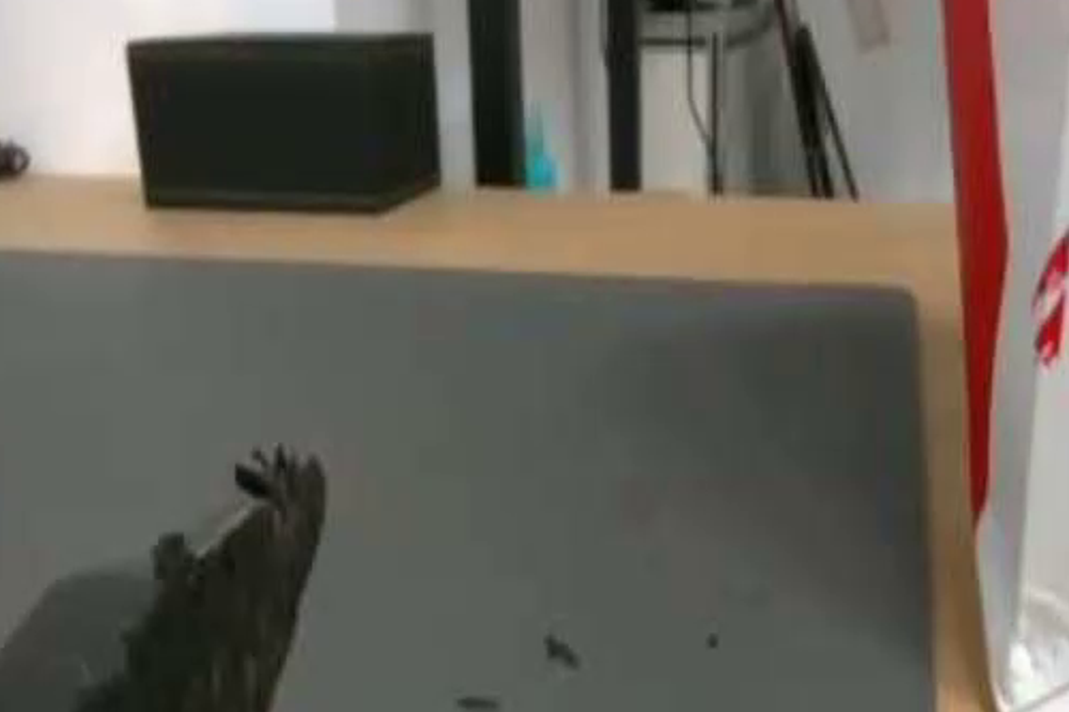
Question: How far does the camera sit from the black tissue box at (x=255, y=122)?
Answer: From the lens, the black tissue box at (x=255, y=122) is about 78.5 cm away.

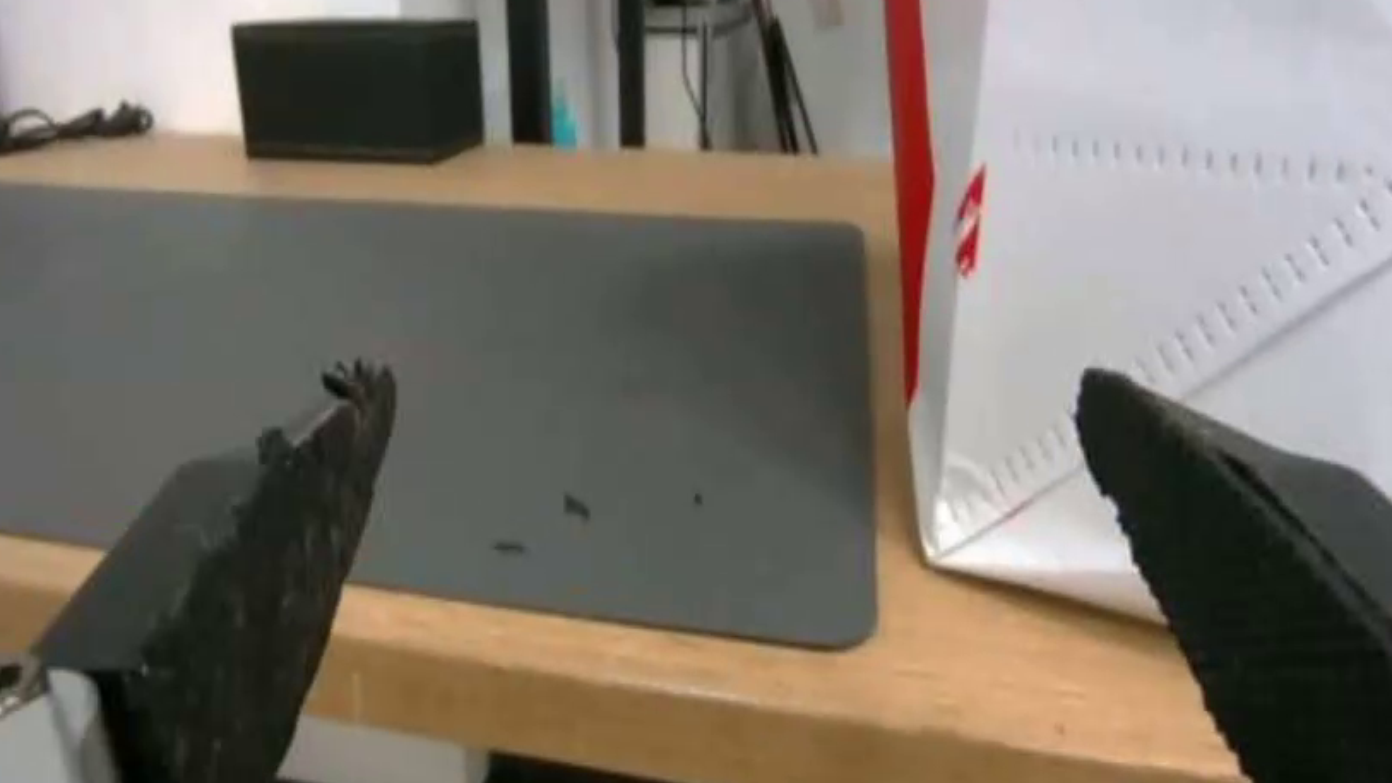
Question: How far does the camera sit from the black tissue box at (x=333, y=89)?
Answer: From the lens, the black tissue box at (x=333, y=89) is about 78.3 cm away.

